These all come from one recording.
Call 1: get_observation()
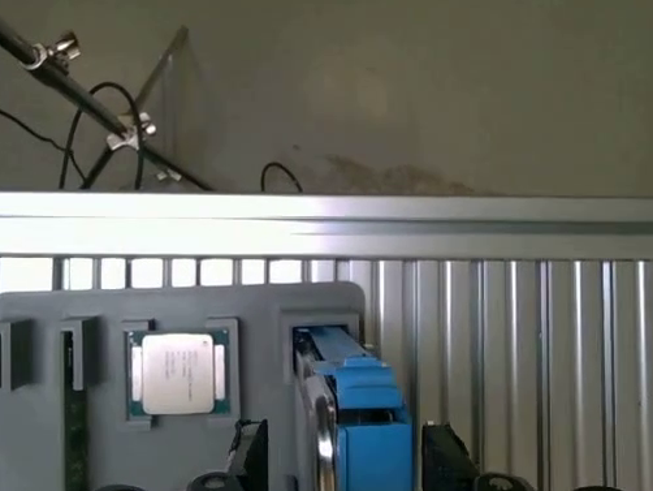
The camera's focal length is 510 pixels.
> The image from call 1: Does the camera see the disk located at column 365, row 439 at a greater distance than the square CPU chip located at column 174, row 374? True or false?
False.
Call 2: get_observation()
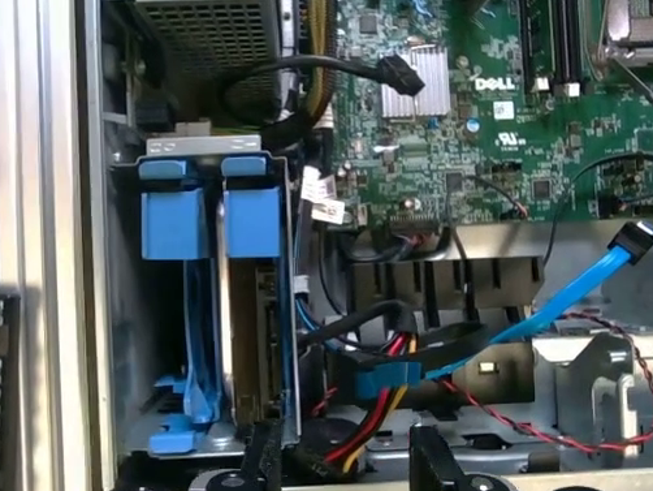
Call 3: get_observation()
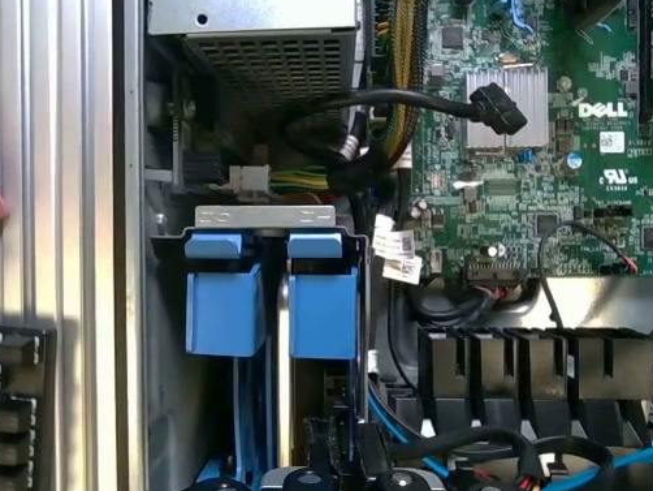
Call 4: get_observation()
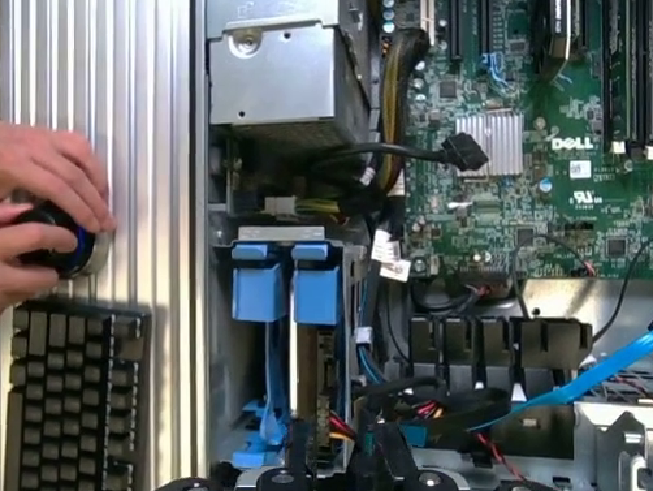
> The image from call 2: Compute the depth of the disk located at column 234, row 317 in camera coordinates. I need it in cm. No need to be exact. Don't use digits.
Twenty centimetres.
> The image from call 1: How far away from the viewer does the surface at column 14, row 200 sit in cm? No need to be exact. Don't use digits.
Twenty-eight centimetres.
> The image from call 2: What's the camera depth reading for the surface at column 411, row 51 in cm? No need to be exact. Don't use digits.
Thirty-four centimetres.
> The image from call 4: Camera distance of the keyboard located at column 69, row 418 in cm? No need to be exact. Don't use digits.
Forty-one centimetres.
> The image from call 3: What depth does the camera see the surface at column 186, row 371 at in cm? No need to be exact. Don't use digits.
Nineteen centimetres.
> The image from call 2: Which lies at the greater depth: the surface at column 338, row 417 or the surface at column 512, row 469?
The surface at column 338, row 417.
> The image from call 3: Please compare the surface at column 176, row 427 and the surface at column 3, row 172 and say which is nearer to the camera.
The surface at column 176, row 427.
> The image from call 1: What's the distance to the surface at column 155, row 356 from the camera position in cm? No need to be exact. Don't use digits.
Twenty-seven centimetres.
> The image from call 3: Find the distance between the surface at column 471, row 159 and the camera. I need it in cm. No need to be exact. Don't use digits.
Twenty-nine centimetres.
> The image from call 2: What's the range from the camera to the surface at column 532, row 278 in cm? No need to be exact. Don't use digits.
Twenty-seven centimetres.
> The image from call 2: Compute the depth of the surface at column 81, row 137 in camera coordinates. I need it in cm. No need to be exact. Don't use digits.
Eighteen centimetres.
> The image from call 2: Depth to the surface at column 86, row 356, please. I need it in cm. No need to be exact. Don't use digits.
Eighteen centimetres.
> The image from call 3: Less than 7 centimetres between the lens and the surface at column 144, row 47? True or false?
False.
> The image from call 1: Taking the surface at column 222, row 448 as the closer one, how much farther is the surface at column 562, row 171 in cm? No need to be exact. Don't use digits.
Ninety-four centimetres.
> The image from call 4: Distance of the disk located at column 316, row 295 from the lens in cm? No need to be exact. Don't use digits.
Twenty-five centimetres.
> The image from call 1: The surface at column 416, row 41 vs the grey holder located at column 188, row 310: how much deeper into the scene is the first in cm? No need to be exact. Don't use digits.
Ninety-three centimetres.
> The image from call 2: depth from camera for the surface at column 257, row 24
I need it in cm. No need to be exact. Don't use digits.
Twenty-one centimetres.
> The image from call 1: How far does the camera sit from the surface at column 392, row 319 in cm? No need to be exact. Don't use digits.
Thirty centimetres.
